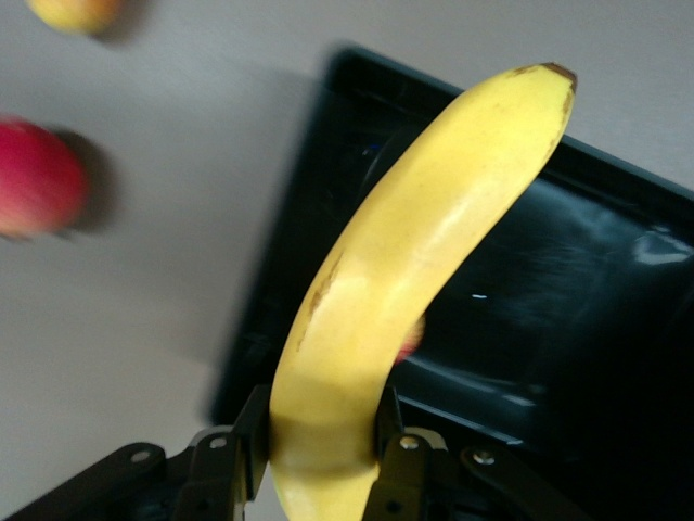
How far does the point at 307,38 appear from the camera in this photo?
29.0 centimetres

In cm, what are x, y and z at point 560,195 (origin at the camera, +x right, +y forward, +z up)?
(15.5, 30.8, 5.1)

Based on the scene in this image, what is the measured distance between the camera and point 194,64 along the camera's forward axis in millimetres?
301

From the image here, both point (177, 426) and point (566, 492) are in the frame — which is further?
point (177, 426)

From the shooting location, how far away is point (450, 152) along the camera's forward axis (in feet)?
0.37

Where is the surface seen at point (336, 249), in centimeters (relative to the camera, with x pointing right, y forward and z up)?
(-0.4, 12.7, 0.5)

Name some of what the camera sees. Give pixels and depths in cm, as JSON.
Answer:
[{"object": "box", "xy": [606, 282], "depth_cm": 32.6}, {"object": "banana", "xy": [418, 272], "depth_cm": 11.7}]

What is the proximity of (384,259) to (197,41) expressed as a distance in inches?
10.47

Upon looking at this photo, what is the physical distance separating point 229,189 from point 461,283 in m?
0.20

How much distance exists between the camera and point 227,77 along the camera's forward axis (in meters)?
0.30

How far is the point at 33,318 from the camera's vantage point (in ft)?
1.23

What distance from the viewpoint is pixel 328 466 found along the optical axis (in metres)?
0.13

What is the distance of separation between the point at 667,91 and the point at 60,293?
1.632 feet

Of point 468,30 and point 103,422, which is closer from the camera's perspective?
point 468,30

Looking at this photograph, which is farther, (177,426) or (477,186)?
(177,426)

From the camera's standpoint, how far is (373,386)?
0.13 meters

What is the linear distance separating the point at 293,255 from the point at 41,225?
17.8 centimetres

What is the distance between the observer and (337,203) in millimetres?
323
